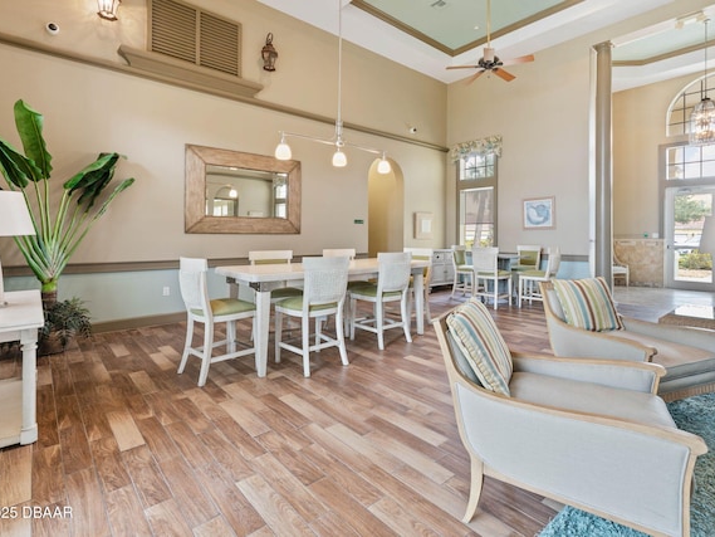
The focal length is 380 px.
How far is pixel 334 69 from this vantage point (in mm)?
6181

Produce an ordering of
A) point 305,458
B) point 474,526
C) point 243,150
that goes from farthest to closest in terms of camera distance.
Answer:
point 243,150 > point 305,458 > point 474,526

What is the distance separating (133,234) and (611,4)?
7016 mm

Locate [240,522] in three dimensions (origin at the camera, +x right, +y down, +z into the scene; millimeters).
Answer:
(-445, 972, 1477)

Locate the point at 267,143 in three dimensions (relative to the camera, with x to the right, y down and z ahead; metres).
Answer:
(-1.28, -1.78, 5.49)

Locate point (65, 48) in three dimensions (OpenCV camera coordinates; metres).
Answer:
(-3.01, -2.28, 4.07)

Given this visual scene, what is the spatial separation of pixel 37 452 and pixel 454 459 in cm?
209

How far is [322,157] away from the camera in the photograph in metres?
6.11

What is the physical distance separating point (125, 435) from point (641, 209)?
9.98 m

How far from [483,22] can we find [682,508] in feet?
21.9

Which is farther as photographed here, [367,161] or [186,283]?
[367,161]

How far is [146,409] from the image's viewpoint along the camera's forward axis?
8.10 ft

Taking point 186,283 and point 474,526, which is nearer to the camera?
point 474,526

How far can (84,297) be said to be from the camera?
4320 mm

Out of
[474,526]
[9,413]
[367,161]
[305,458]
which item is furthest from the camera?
[367,161]

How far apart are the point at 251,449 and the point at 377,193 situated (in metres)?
6.77

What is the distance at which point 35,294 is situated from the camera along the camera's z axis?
2773 mm

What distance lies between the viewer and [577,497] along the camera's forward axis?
1226mm

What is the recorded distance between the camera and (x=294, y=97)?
5729mm

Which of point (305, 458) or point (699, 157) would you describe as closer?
point (305, 458)

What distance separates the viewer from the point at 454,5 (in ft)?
17.8

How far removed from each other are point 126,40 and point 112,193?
1725mm

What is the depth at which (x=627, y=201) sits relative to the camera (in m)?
8.41
